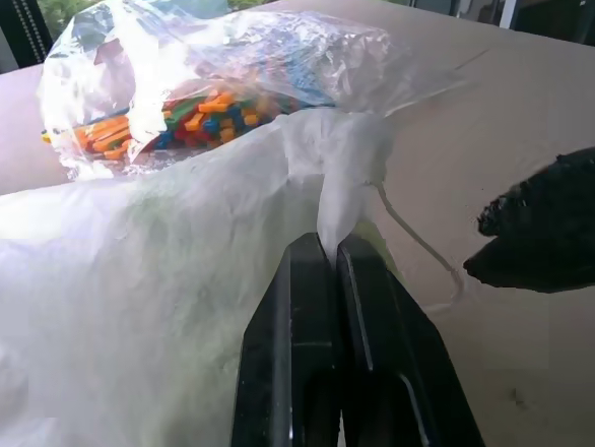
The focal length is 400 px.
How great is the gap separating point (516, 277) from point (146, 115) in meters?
0.270

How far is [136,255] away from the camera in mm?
115

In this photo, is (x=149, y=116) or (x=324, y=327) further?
(x=149, y=116)

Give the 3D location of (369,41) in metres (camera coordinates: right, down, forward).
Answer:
(0.078, -0.200, 0.436)

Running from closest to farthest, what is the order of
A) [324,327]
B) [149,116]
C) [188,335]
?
[324,327] < [188,335] < [149,116]

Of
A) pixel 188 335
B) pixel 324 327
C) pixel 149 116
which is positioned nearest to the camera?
pixel 324 327

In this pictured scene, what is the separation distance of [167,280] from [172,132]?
20.7 cm

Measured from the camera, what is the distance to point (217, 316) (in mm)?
101

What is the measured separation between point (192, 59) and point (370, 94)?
16.5cm

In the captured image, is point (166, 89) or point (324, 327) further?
point (166, 89)

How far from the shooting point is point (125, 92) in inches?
12.34

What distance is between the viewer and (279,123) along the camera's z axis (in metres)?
0.130

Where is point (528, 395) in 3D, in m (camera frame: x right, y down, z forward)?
(0.103, 0.077, 0.179)

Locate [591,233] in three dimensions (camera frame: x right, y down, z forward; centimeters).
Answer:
(8.2, 0.3, 11.2)

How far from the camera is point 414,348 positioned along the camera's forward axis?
0.061 metres

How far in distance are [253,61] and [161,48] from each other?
80 mm

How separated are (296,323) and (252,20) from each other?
1.465 ft

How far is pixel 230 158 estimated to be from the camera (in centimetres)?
12.6

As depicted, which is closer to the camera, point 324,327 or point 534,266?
point 324,327

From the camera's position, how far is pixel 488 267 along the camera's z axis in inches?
5.30

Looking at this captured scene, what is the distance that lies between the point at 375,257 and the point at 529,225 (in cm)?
7.0

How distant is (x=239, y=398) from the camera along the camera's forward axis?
0.057 m

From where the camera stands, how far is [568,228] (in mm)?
116
